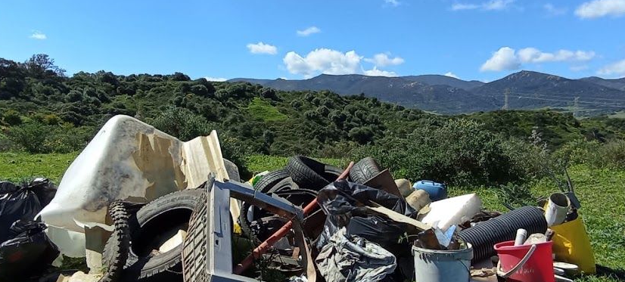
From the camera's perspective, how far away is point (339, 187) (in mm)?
4577

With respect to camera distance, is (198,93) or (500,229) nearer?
(500,229)

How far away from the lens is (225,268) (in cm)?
327

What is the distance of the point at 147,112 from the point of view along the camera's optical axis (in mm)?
35704

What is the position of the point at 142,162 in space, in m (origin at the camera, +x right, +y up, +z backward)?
(-2.10, -0.26, -5.88)

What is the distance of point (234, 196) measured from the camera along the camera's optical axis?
13.5 feet

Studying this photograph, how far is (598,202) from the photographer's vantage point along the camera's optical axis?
7.92 m

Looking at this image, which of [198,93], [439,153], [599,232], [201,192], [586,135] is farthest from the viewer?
[198,93]

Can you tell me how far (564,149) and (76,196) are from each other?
13834mm

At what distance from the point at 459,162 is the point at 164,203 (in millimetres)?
6795

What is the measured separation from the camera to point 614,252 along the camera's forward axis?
512 cm

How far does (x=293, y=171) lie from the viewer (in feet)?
19.8

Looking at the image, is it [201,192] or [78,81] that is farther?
[78,81]

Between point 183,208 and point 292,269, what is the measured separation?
3.89 ft

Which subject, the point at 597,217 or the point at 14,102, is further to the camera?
the point at 14,102

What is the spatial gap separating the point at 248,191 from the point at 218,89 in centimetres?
4414

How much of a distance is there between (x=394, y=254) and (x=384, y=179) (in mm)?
1294

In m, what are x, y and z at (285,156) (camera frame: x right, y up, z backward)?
(-0.90, -0.53, -15.92)

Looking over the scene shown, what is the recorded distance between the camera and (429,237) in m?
3.96

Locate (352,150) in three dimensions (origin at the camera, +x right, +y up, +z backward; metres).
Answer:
(1.30, -0.34, -16.01)

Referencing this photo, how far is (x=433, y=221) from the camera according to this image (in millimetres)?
5282

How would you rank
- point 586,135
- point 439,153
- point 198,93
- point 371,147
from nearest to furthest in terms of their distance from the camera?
point 439,153 < point 371,147 < point 586,135 < point 198,93

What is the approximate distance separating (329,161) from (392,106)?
39.9 meters
